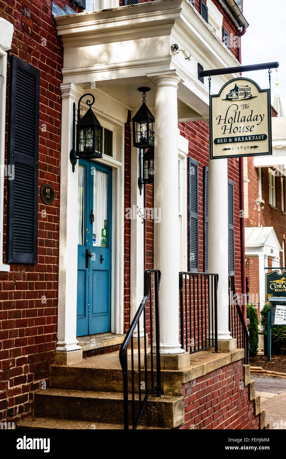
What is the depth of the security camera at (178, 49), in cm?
532.2
